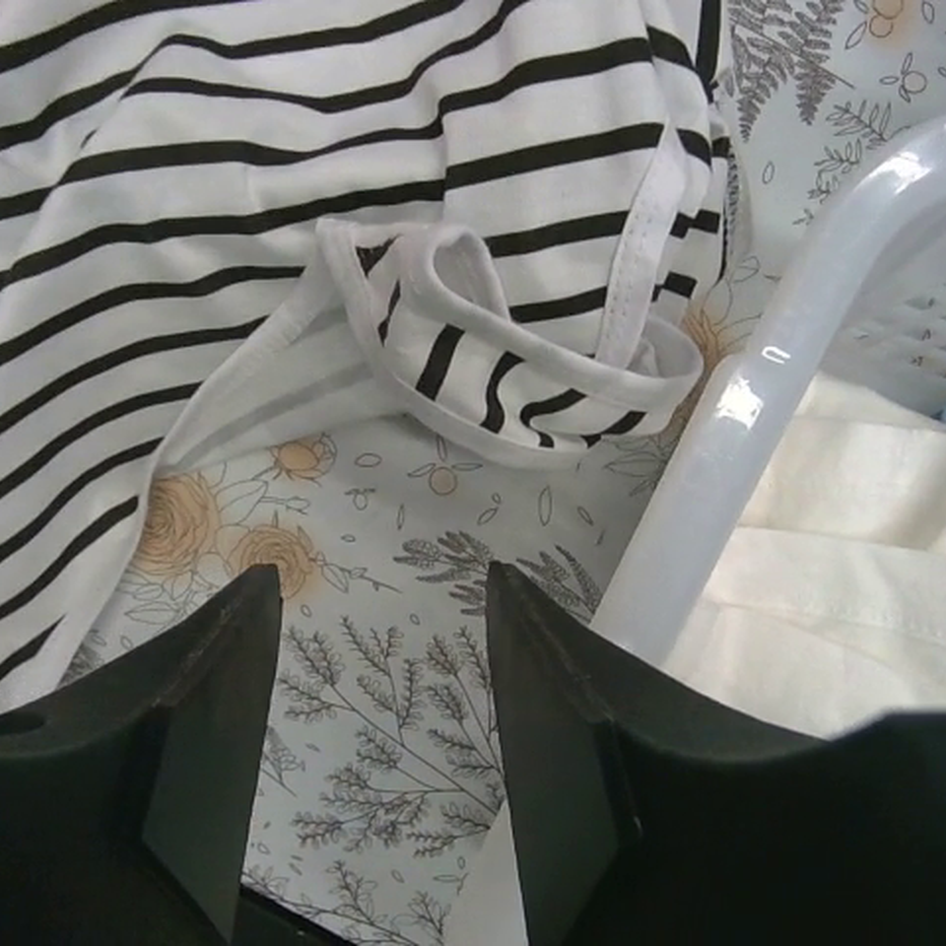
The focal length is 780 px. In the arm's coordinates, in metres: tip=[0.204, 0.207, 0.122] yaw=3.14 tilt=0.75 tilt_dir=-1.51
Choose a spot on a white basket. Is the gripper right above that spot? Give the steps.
White basket: pixel (897, 294)
Going straight down, the gripper lands at: (406, 496)
Error right in the picture ≈ 0.121 m
Error up in the picture ≈ 0.058 m
Picture right, in the arm's axes = (cos(yaw), sin(yaw)) = (cos(3.14), sin(3.14)) = (-1.000, 0.002)
Picture up, in the arm's axes = (-sin(yaw), cos(yaw)) = (-0.002, -1.000)
Move = error right × picture right + error up × picture up = 0.121 × (-1.000, 0.002) + 0.058 × (-0.002, -1.000) = (-0.121, -0.058) m
Target = tip + move = (0.204, 0.207) + (-0.121, -0.058) = (0.083, 0.149) m
Distance to move = √((-0.121)² + (-0.058)²) = 0.134 m
Lined up (within 0.02 m)? 0.134 ≥ 0.02, so no
